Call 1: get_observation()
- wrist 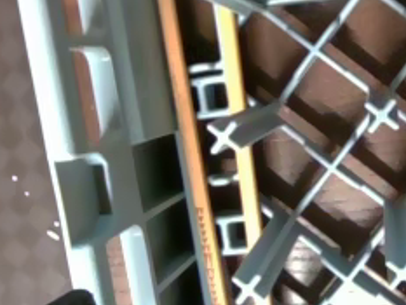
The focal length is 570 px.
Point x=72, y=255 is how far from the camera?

Maybe 206mm.

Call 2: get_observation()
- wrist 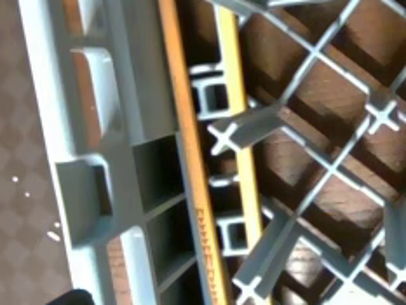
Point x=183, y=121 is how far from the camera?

Point x=183, y=121 sits about 272mm away.

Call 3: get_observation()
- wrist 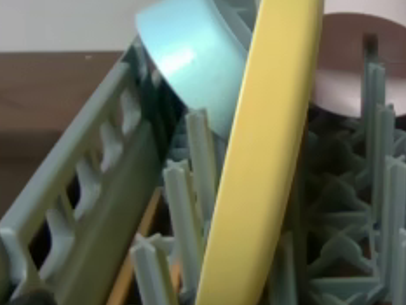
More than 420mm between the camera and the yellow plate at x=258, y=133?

no

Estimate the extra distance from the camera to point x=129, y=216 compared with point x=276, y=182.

Something like 169mm.

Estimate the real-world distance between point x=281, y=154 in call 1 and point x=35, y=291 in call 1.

Close to 155mm.

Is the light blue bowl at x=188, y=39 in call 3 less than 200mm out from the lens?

no

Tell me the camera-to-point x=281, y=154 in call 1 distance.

I'd estimate 278mm.

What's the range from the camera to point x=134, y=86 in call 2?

The depth is 246mm.

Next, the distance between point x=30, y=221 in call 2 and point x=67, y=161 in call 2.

About 134mm.

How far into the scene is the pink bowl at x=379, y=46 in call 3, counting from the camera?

377mm, roughly.

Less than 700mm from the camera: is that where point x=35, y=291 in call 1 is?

yes

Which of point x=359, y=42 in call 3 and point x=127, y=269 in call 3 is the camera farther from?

My answer is point x=359, y=42 in call 3.

